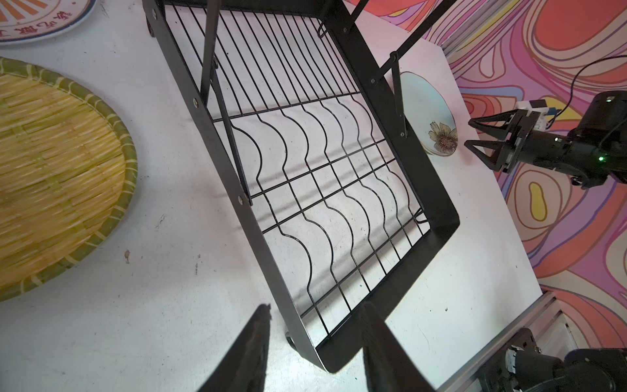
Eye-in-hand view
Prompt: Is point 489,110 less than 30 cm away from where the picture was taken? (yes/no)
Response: No.

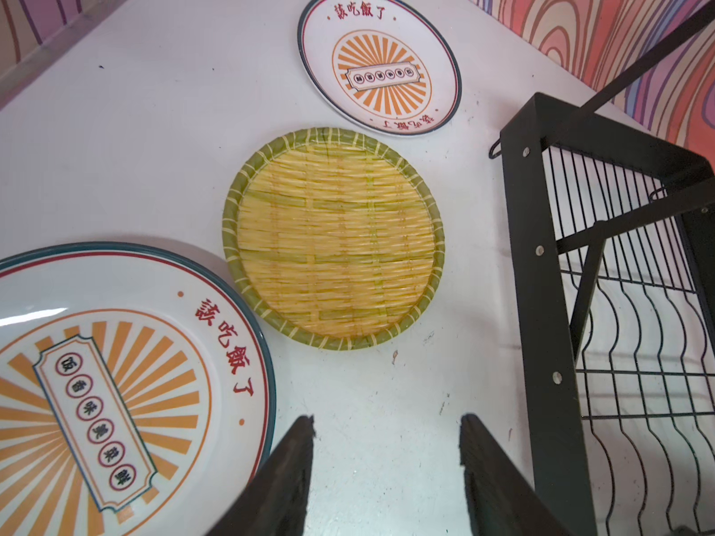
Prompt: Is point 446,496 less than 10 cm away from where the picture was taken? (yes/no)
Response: No.

